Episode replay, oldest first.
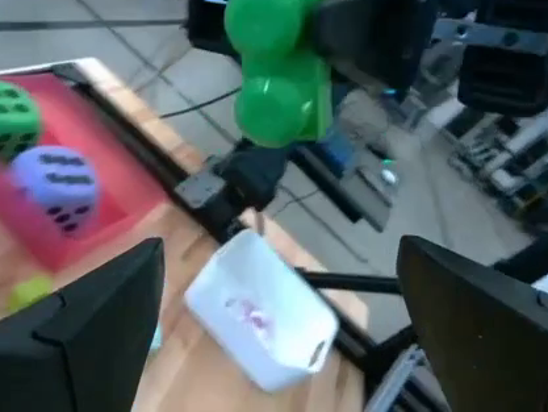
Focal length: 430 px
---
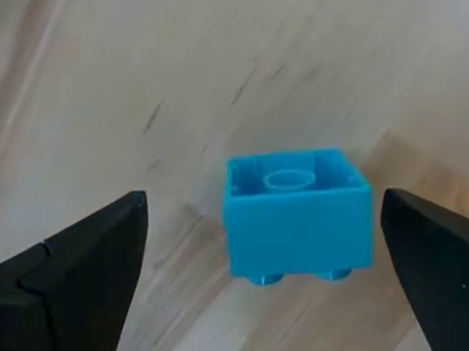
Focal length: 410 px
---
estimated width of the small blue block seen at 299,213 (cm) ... 3.1
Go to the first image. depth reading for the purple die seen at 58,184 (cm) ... 46.5
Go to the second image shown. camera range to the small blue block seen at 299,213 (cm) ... 8.7
